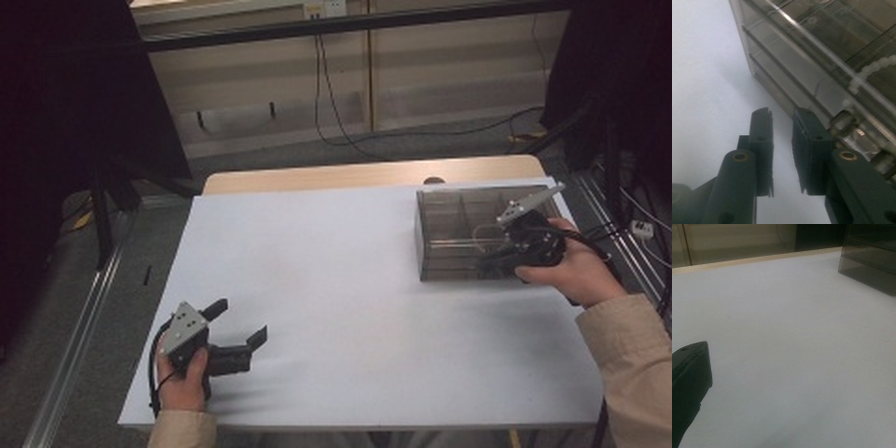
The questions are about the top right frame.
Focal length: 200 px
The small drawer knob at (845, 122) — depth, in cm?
~8.4 centimeters
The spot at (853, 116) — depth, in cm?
~8.4 centimeters
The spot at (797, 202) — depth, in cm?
~16.9 centimeters
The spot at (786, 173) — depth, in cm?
~17.7 centimeters
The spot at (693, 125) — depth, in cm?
~19.4 centimeters
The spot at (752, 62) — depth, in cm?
~18.3 centimeters
